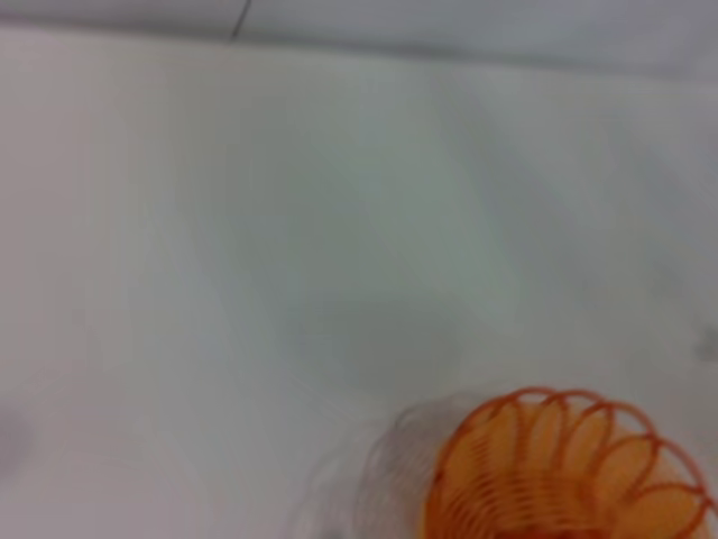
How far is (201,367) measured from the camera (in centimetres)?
31.7

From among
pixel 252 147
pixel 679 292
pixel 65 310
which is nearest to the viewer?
pixel 65 310

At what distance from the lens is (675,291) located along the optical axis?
51.9cm

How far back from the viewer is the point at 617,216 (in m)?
0.531

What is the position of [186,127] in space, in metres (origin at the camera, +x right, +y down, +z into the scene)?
(-0.091, -0.080, 0.380)

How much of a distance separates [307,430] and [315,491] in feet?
0.091

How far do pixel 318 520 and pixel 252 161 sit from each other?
197 millimetres

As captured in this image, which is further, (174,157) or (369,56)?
(369,56)

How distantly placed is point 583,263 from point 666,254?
0.100 metres

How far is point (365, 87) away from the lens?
0.462 metres

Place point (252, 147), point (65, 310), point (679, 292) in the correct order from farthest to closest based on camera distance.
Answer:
1. point (679, 292)
2. point (252, 147)
3. point (65, 310)

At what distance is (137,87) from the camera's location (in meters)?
0.378

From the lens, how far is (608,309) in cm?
46.9

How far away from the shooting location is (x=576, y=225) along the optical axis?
500 mm

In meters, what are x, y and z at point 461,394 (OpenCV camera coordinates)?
(0.060, 0.067, 0.376)

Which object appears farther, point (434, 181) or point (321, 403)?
point (434, 181)

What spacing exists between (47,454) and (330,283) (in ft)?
0.525

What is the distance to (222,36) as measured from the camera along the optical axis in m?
0.426

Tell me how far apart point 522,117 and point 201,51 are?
0.834 ft

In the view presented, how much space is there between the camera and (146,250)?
33.3 centimetres

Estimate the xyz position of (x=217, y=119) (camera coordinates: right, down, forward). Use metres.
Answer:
(-0.077, -0.087, 0.392)

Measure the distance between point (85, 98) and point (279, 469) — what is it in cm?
21.5
